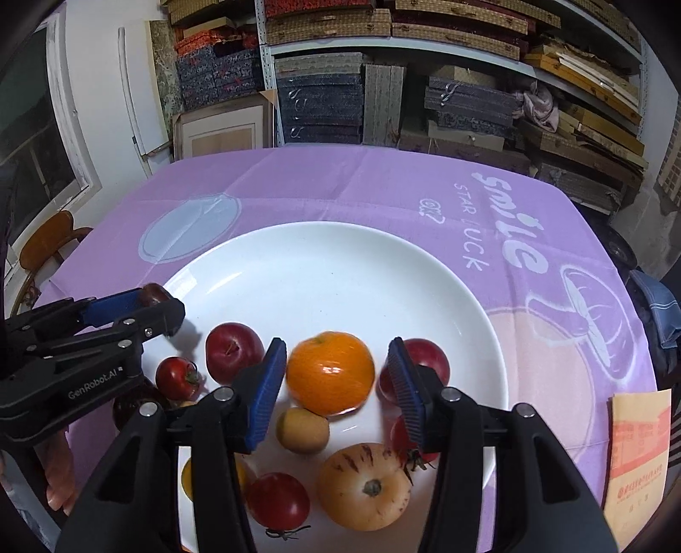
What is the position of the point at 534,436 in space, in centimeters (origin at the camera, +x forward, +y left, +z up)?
(4.7, -5.6, -4.4)

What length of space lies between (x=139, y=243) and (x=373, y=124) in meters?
1.063

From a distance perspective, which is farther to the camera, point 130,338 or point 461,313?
point 461,313

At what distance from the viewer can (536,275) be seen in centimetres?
21.9

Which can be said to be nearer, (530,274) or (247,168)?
(530,274)

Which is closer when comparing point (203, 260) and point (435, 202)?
point (203, 260)

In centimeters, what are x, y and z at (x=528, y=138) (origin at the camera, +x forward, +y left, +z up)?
(77.7, -83.5, 61.7)

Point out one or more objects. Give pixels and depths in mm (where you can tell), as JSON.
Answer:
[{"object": "orange", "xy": [330, 372], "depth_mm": 123}, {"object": "yellow paper packet", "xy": [639, 460]}, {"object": "wooden chair", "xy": [47, 243]}, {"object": "white plate", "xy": [341, 264], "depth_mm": 216}, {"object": "striped yellow fruit", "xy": [364, 485], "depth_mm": 88}, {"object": "small yellow fruit", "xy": [303, 429], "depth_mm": 117}]

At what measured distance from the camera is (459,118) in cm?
84.9

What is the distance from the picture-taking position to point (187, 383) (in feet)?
0.446

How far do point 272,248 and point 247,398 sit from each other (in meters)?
0.161

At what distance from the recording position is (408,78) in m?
0.889

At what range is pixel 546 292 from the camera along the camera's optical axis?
20.3 centimetres

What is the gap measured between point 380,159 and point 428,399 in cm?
42.6

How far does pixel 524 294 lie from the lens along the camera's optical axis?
204 mm

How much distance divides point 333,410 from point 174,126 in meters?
1.576

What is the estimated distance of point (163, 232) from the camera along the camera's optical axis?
312 mm

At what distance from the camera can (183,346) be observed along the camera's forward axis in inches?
6.92
